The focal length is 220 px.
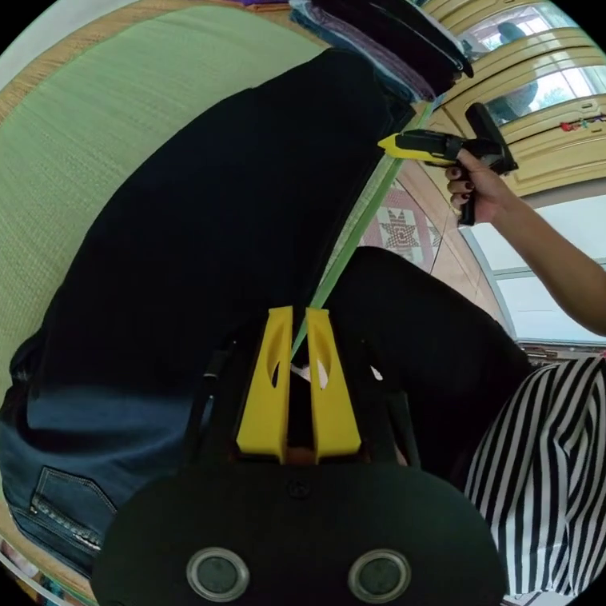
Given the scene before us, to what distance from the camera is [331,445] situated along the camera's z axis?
0.060 meters

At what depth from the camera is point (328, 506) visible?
3.9 centimetres

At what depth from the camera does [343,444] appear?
59mm

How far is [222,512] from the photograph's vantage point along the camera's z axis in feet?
0.119

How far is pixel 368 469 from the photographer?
0.153 feet

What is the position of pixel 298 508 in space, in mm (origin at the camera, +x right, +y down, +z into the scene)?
(-1, 48, 39)

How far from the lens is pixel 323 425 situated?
0.214 ft

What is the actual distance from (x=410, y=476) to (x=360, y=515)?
17mm

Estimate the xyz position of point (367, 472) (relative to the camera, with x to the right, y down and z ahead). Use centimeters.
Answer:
(1.7, 4.4, 4.6)

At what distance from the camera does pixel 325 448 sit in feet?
0.193

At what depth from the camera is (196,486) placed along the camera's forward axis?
41 mm

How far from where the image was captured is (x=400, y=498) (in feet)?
0.129

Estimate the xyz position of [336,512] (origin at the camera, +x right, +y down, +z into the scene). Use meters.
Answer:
(0.008, 0.049, 0.038)
